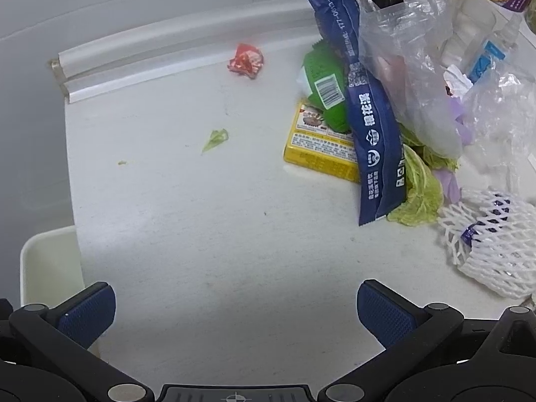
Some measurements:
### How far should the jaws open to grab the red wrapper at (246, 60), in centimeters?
3.7 centimeters or so.

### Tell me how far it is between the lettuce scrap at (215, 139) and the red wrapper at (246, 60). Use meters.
The distance is about 0.111 meters.

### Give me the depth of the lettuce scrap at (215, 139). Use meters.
I'd say 0.387 meters.

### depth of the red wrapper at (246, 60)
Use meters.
0.420 meters or so.

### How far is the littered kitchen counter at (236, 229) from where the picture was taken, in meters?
The littered kitchen counter at (236, 229) sits about 0.339 meters away.

